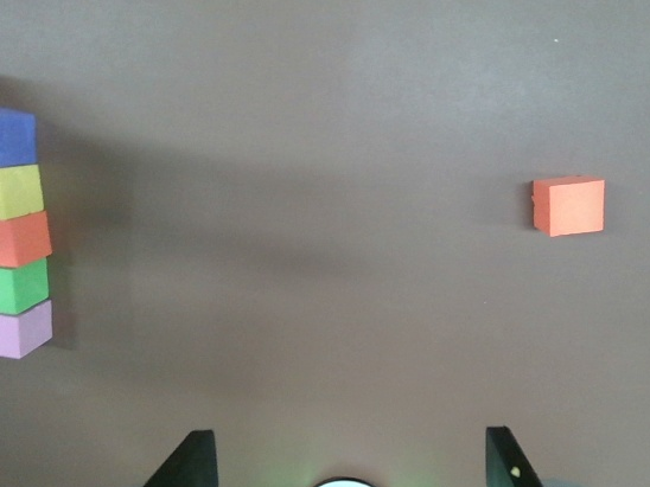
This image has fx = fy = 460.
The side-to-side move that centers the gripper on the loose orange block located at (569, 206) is 0.227 m to the right.
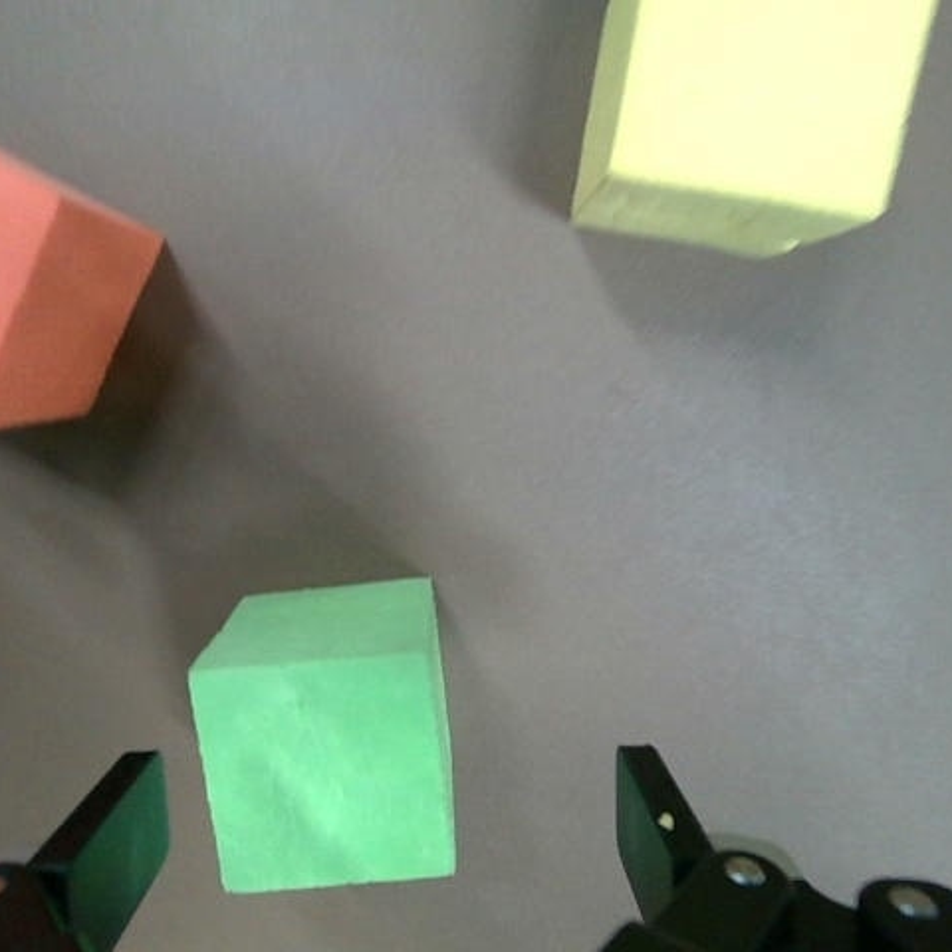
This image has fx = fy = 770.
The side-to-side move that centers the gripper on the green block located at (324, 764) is 0.018 m to the left.
